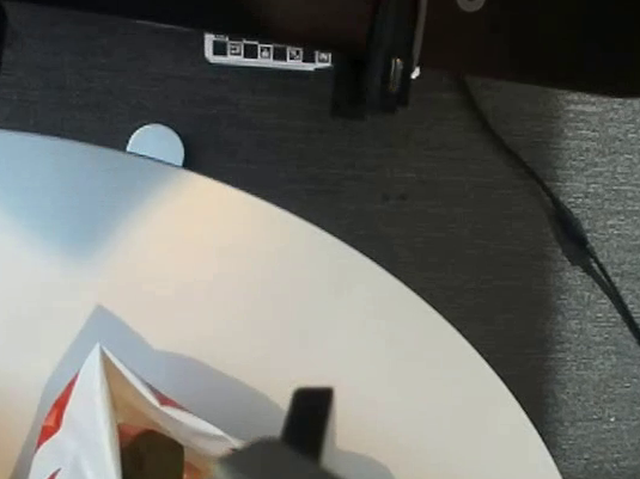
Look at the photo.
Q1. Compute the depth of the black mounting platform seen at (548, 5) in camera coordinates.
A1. About 0.54 m.

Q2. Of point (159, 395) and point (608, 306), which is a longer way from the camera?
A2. Point (608, 306) is further.

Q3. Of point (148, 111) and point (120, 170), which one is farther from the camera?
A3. Looks like point (148, 111).

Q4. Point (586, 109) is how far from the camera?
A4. Maybe 1.39 m.

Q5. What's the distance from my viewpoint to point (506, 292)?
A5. Roughly 1.41 m.

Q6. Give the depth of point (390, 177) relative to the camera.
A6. Roughly 1.36 m from the viewpoint.

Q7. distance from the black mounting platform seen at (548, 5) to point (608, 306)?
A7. approx 1.00 m

